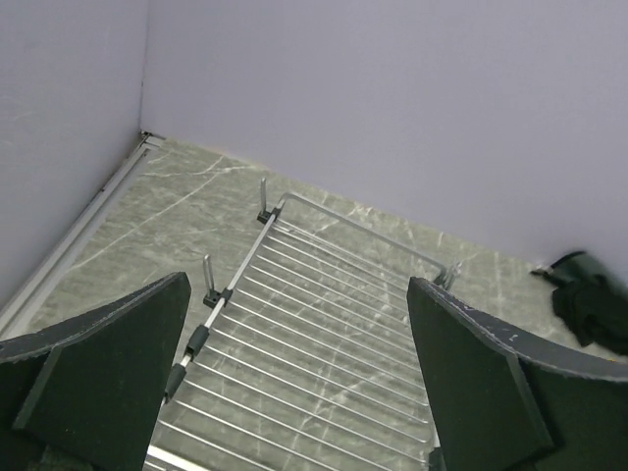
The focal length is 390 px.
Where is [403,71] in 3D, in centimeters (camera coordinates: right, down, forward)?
(15.7, -28.8, 65.9)

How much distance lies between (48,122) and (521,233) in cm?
89.7

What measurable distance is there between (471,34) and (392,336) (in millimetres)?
500

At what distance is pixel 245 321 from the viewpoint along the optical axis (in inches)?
21.11

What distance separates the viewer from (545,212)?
823 mm

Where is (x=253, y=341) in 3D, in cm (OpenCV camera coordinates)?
(-8.0, 14.1, 51.9)

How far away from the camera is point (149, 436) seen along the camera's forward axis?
118 mm

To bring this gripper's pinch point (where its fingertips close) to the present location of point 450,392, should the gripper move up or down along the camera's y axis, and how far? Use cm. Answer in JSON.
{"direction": "down", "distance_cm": 2.3}

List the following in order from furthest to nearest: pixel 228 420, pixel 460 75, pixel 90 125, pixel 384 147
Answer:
pixel 384 147 → pixel 460 75 → pixel 90 125 → pixel 228 420

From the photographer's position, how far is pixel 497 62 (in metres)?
0.636

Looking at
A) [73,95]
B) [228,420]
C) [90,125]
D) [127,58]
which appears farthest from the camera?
[127,58]

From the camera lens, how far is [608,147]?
0.715 m

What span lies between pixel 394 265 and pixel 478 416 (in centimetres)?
66.1

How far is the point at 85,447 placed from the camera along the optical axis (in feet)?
0.279

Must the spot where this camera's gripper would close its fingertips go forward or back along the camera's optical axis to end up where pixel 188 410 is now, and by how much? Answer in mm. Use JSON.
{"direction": "forward", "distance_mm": 282}

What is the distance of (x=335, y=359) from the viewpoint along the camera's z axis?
1.788ft

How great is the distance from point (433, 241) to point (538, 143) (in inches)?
10.81

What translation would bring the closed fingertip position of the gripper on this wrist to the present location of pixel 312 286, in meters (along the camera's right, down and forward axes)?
(0.006, 0.060, 0.475)

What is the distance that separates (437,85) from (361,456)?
1.946 ft

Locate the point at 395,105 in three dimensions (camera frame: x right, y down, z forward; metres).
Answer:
(0.152, -0.242, 0.700)

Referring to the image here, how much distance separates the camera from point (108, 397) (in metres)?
0.094

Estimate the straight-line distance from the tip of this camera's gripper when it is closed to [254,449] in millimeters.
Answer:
359

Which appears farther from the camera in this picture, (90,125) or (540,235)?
(540,235)

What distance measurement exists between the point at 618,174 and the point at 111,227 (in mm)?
927

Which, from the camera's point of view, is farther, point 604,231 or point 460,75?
point 604,231

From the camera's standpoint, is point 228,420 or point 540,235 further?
point 540,235

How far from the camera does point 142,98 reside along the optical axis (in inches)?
28.77
